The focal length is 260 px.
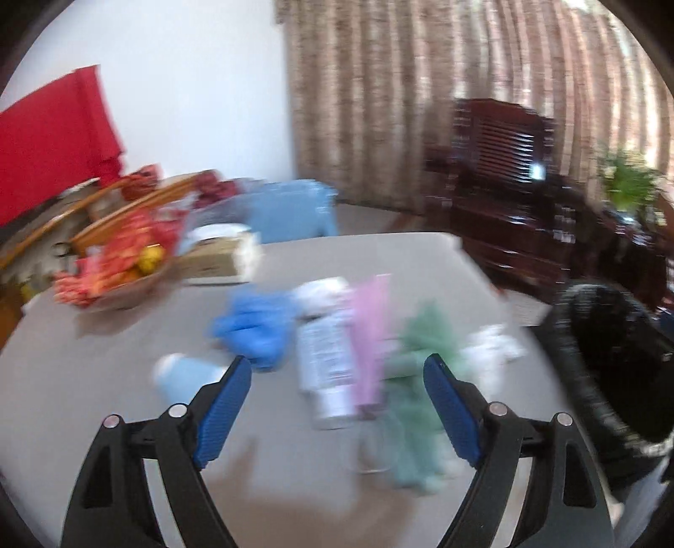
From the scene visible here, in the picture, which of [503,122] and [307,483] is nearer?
[307,483]

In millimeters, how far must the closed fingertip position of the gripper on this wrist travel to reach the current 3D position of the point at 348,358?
121

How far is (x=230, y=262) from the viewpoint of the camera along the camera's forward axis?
0.366 metres

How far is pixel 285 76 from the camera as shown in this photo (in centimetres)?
183.3

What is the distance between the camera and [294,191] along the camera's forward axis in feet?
2.709

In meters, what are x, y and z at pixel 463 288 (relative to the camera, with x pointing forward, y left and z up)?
(0.347, -0.183, -0.002)

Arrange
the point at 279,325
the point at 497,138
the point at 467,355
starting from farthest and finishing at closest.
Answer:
the point at 497,138, the point at 279,325, the point at 467,355

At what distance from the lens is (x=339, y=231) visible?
67.93 inches

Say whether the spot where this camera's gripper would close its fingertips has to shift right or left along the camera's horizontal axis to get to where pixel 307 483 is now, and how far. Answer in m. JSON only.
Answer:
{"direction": "left", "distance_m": 0.024}

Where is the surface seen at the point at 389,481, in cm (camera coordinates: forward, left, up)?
(15.6, -4.0, -15.1)

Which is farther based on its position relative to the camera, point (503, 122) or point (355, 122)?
point (355, 122)

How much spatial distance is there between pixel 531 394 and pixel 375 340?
0.181 m

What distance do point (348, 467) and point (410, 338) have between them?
119 millimetres

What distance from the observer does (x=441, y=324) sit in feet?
0.720

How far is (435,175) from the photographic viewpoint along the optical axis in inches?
44.38

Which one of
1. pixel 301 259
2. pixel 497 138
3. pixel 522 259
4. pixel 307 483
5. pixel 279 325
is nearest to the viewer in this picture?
pixel 307 483

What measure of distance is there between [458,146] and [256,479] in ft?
5.927

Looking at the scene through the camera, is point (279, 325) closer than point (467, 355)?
No

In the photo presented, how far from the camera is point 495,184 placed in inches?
52.41

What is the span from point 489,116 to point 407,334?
1762 mm

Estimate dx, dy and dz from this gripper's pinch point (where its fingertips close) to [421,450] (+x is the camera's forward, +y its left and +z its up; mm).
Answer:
(22, -60, -84)

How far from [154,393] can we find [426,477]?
0.930ft

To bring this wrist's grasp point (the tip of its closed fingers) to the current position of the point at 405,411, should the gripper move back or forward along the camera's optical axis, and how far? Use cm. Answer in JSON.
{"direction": "forward", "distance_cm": 5.1}

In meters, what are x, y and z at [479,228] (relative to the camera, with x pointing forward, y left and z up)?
(1.054, -0.657, 0.271)

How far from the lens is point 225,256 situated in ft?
1.190

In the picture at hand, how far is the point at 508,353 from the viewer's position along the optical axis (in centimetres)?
22.1

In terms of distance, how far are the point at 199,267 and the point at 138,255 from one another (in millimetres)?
106
